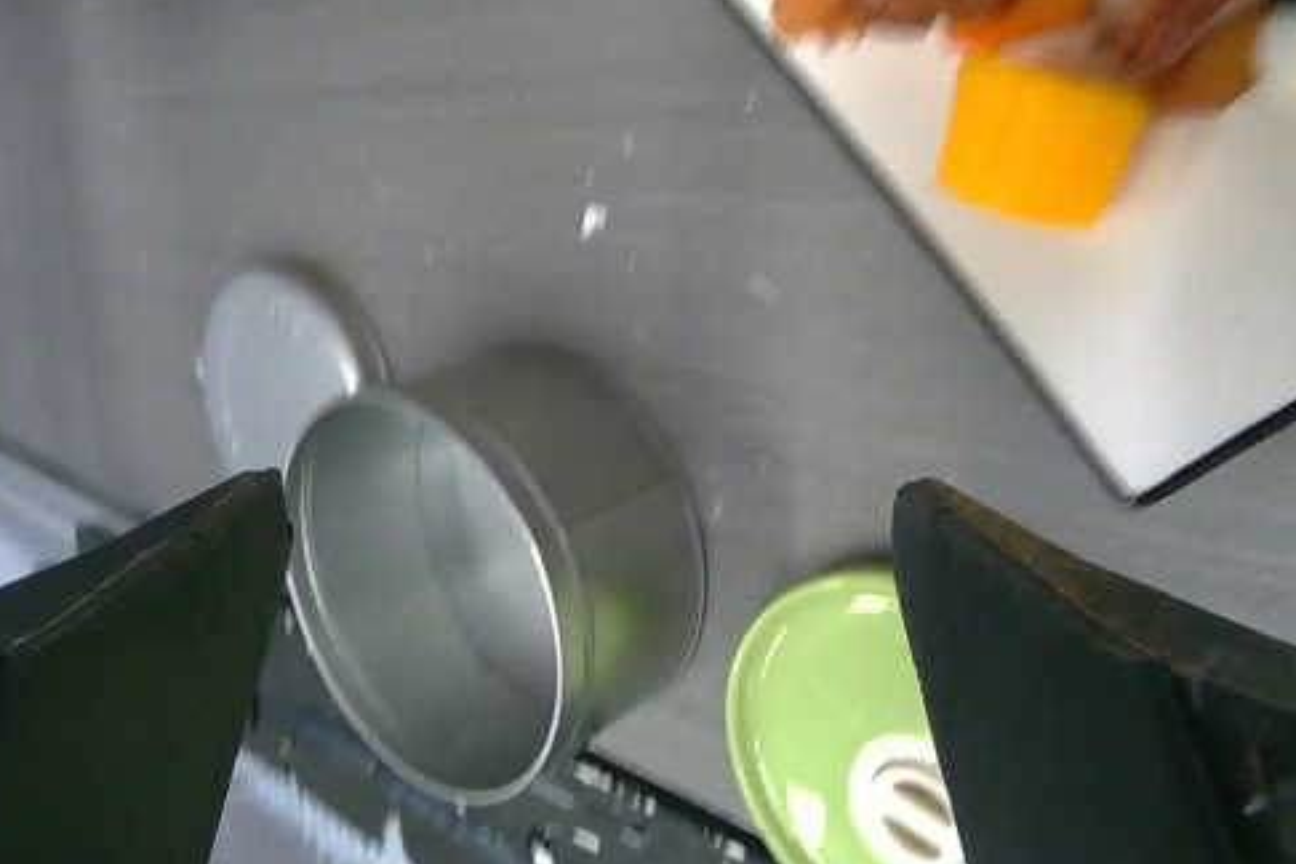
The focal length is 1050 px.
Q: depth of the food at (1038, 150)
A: roughly 19.4cm
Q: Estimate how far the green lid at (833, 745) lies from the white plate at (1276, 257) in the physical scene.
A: roughly 17.0cm
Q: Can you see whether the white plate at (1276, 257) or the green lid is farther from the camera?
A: the green lid
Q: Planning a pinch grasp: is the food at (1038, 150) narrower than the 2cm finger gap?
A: no
